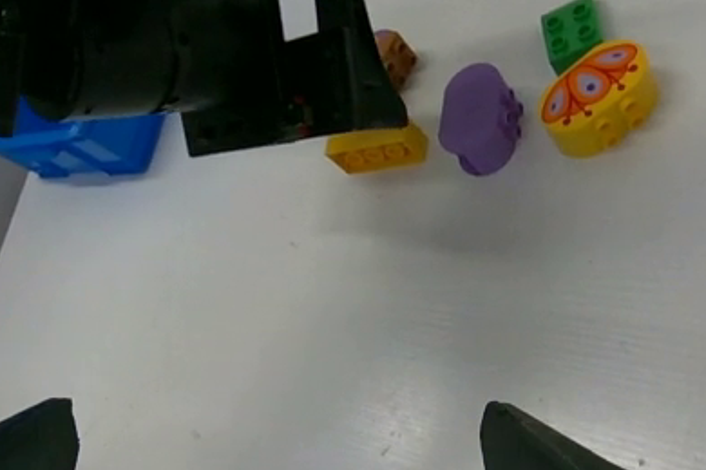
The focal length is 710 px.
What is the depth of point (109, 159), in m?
0.66
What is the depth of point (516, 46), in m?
0.47
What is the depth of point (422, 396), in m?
0.43
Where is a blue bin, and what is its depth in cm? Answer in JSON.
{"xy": [116, 147], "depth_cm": 64.8}
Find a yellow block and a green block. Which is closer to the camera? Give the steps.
Yellow block: pixel (603, 98), depth ≈ 38.6 cm
Green block: pixel (571, 29), depth ≈ 42.6 cm
Depths: 38.6 < 42.6
Answer: yellow block
